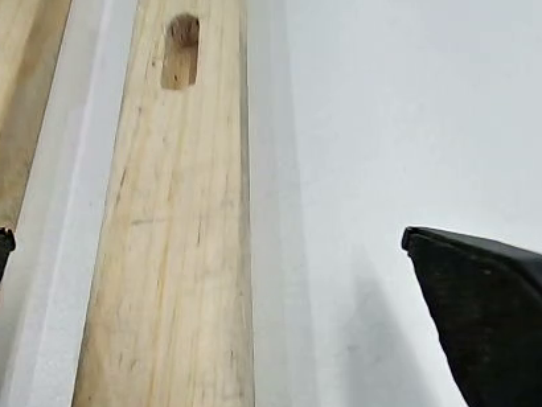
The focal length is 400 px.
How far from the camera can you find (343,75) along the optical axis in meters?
0.152

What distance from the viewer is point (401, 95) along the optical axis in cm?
14.8

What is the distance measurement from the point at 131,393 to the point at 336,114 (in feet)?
0.359

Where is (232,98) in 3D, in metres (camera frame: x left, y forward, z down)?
(0.011, 0.116, -0.030)

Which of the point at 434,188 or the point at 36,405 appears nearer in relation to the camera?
the point at 36,405

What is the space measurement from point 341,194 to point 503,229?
0.045 meters

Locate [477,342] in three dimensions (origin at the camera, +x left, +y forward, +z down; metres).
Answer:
(-0.036, 0.077, 0.025)

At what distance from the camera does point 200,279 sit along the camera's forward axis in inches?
3.38

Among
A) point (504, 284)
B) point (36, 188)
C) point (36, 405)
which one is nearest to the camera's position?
point (504, 284)

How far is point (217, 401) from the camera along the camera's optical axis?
7.2cm

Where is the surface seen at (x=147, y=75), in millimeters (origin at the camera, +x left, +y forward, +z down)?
(36, 114, -37)

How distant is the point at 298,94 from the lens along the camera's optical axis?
149 mm

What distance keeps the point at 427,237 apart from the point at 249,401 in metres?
0.050

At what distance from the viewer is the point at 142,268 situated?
0.085m

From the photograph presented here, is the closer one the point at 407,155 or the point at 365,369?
the point at 365,369

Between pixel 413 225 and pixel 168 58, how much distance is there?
0.088 m

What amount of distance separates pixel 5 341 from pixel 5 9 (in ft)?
0.382

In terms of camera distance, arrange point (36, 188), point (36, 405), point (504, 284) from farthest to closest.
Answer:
point (36, 188)
point (36, 405)
point (504, 284)

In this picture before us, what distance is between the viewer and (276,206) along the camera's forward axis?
5.04 inches

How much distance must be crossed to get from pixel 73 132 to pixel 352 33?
112 mm

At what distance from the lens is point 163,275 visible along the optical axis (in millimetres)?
84

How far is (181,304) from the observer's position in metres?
0.082

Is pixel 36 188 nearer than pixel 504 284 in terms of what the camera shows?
No
